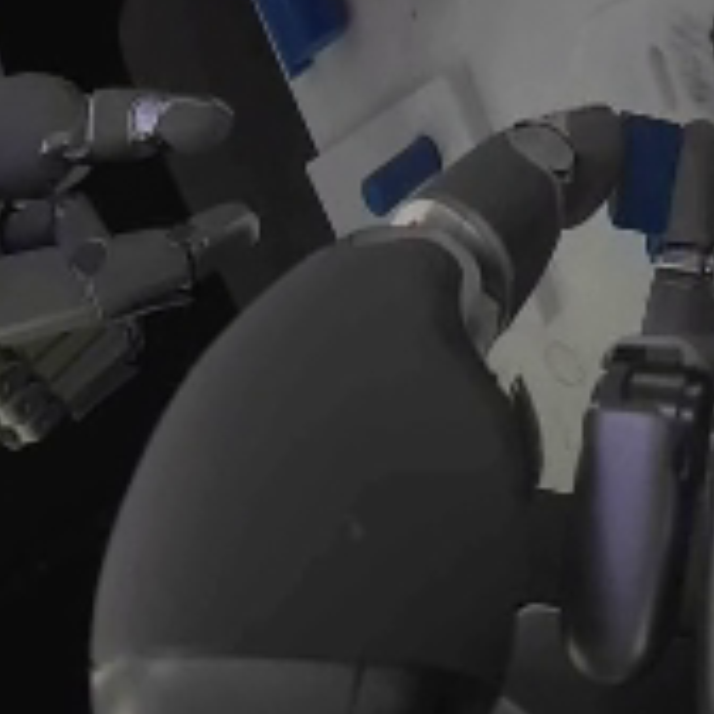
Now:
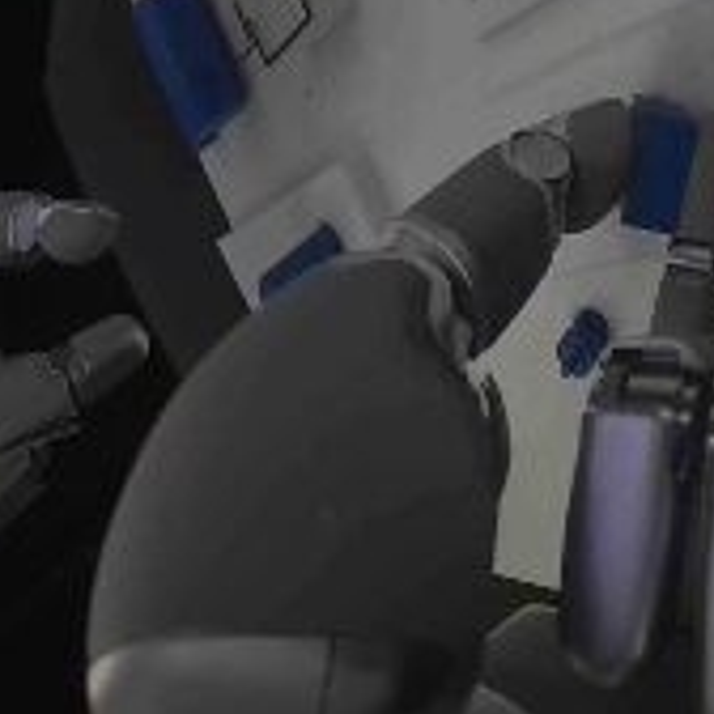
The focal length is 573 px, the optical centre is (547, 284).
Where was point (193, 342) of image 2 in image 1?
[261, 279]
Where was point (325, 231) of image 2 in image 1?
[423, 143]
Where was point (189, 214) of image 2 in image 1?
[281, 135]
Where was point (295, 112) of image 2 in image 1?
[396, 34]
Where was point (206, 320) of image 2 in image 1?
[278, 255]
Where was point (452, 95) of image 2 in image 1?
[556, 11]
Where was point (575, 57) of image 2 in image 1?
out of view
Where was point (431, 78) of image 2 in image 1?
out of view
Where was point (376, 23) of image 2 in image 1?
out of view
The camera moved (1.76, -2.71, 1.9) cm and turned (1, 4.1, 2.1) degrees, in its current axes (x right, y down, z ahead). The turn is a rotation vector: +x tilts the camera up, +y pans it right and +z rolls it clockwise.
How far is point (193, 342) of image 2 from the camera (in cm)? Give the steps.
In image 1: (261, 279)
Lens distortion: too large to triangulate
Depth by eye ≈ 47.4 cm
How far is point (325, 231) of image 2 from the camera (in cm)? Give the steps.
In image 1: (423, 143)
Lens distortion: too large to triangulate
Depth by eye ≈ 23.1 cm
